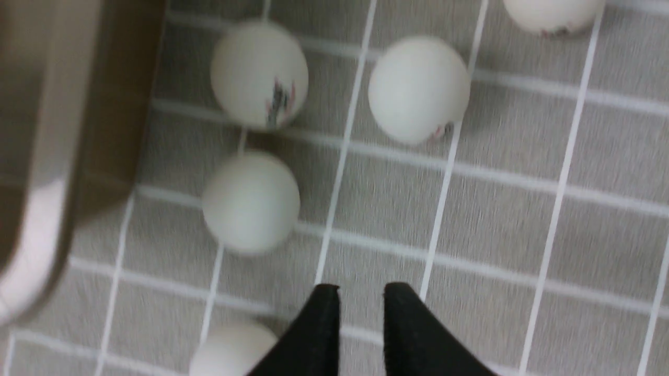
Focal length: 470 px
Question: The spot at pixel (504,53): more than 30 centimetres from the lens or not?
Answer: no

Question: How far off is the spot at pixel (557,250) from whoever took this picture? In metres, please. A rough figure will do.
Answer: 0.21

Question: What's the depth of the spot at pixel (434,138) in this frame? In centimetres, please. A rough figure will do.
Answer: 22

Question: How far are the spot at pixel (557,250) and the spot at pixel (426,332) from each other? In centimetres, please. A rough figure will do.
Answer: 14

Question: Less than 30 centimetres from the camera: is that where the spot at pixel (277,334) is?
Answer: yes

